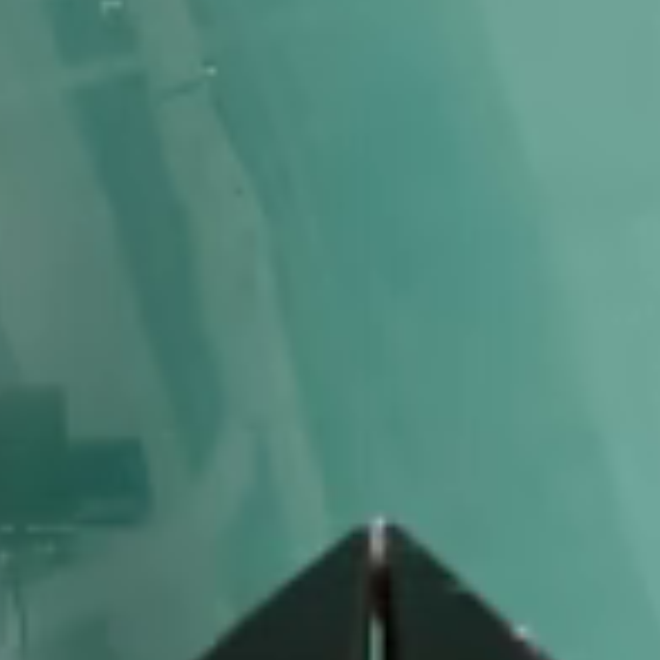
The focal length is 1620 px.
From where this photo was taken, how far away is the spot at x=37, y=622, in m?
0.413 metres
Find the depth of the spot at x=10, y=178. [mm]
421 millimetres
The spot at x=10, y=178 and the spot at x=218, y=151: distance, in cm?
5.5 centimetres
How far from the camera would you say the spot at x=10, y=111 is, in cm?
42.2 centimetres
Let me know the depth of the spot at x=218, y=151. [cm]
43.2 centimetres
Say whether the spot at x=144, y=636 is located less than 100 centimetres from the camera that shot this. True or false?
true
